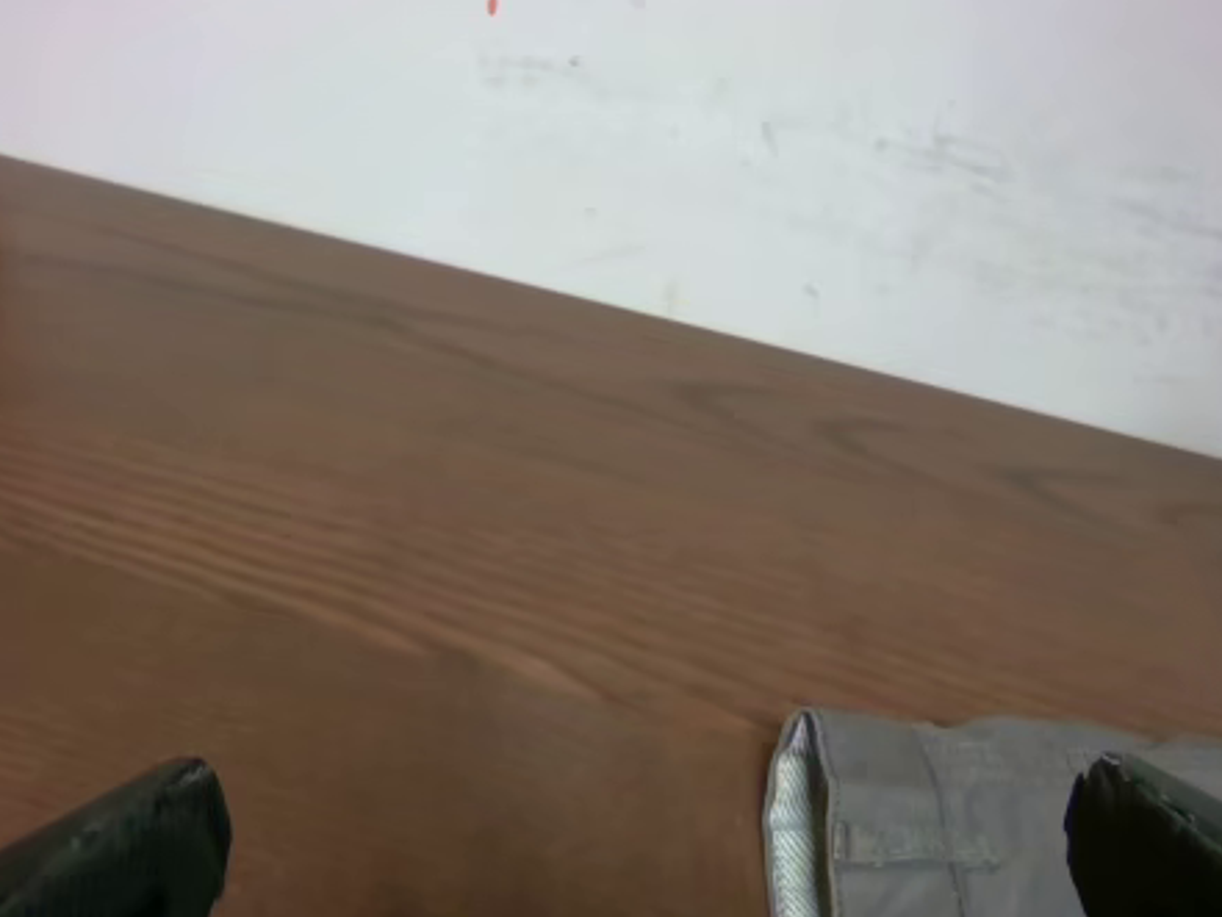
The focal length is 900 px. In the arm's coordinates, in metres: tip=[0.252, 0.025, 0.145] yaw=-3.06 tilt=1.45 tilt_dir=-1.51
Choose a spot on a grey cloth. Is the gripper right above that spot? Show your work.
Grey cloth: pixel (913, 818)
Going straight down, the gripper lands: below the picture
Gap right in the picture ≈ 0.122 m
Gap up in the picture ≈ 0.127 m
Picture right, in the arm's axes = (cos(yaw), sin(yaw)) = (cos(-3.06), sin(-3.06)) = (-0.997, -0.082)
Picture up, in the arm's axes = (-sin(yaw), cos(yaw)) = (0.082, -0.997)
Move = gap right * picture right + gap up * picture up = 0.122 * (-0.997, -0.082) + 0.127 * (0.082, -0.997) = (-0.111, -0.137) m
New position = tip + move = (0.252, 0.025) + (-0.111, -0.137) = (0.141, -0.112) m
Length of the move = sqrt((-0.111)^2 + (-0.137)^2) = 0.176 m
Lined up (within 0.02 m)? 0.176 >= 0.02, so no
